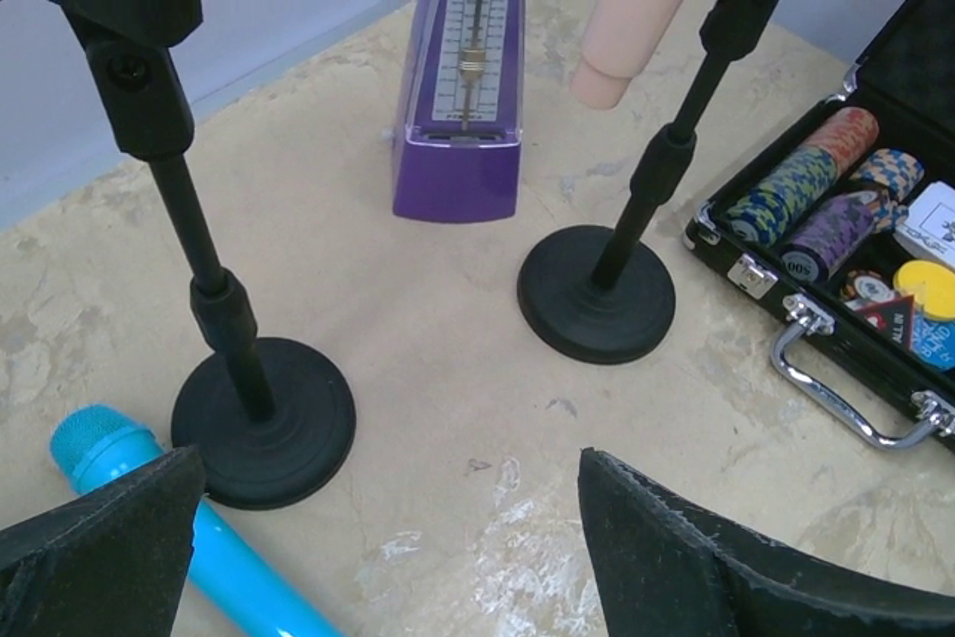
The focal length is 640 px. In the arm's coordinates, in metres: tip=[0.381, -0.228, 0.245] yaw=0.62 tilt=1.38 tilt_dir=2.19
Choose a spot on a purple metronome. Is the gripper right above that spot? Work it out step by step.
Purple metronome: pixel (455, 137)
Where the gripper would land: (393, 623)
Error right in the picture ≈ 0.035 m
Error up in the picture ≈ 0.293 m
Picture right, in the arm's axes = (cos(yaw), sin(yaw)) = (cos(0.62), sin(0.62)) = (0.814, 0.581)
Picture up, in the arm's axes = (-sin(yaw), cos(yaw)) = (-0.581, 0.814)
Move = error right × picture right + error up × picture up = 0.035 × (0.814, 0.581) + 0.293 × (-0.581, 0.814) = (-0.142, 0.259) m
New position = tip + move = (0.381, -0.228) + (-0.142, 0.259) = (0.239, 0.031) m
Distance to move = √((-0.142)² + 0.259²) = 0.295 m
Lined up (within 0.02 m)? 0.295 ≥ 0.02, so no
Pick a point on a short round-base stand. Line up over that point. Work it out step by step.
Short round-base stand: pixel (600, 325)
Where the gripper would land: (393, 623)
Error right in the picture ≈ 0.134 m
Error up in the picture ≈ 0.184 m
Picture right, in the arm's axes = (cos(yaw), sin(yaw)) = (cos(0.62), sin(0.62)) = (0.814, 0.581)
Picture up, in the arm's axes = (-sin(yaw), cos(yaw)) = (-0.581, 0.814)
Move = error right × picture right + error up × picture up = 0.134 × (0.814, 0.581) + 0.184 × (-0.581, 0.814) = (0.002, 0.228) m
New position = tip + move = (0.381, -0.228) + (0.002, 0.228) = (0.383, 0.000) m
Distance to move = √(0.002² + 0.228²) = 0.228 m
Lined up before the move (within 0.02 m)? 0.228 ≥ 0.02, so no
